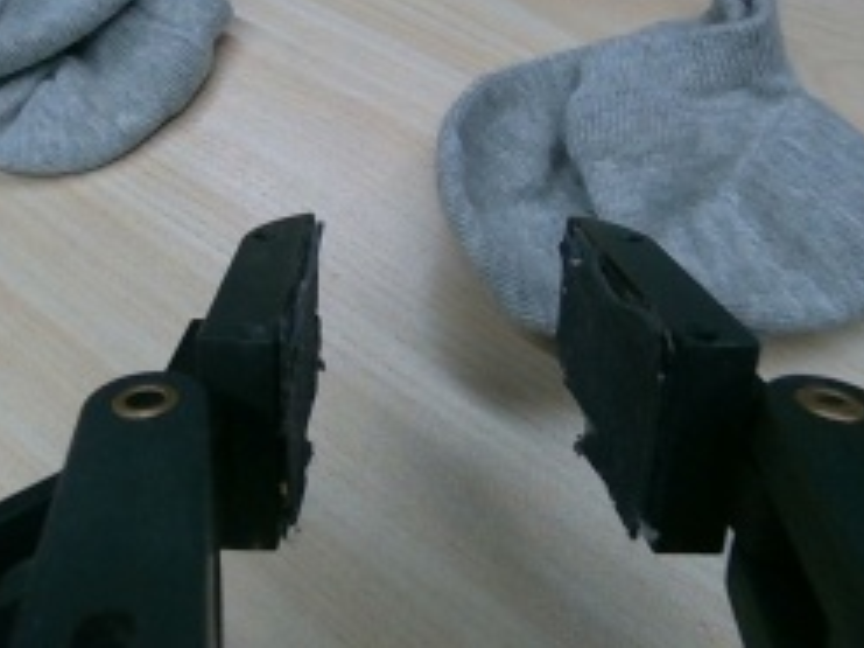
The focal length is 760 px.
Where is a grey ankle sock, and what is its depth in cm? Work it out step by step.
Location: (715, 162)
Edges: (623, 36), (757, 329)
Span in the image = √((757 - 623)² + (329 - 36)²) = 322 px
Actual span ≈ 6.5 cm
Depth = focal length × actual span / span in the image = 760 × 6.5 / 322 = 15.3 cm
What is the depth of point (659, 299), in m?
0.076
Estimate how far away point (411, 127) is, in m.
0.176
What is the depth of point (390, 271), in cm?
15.6
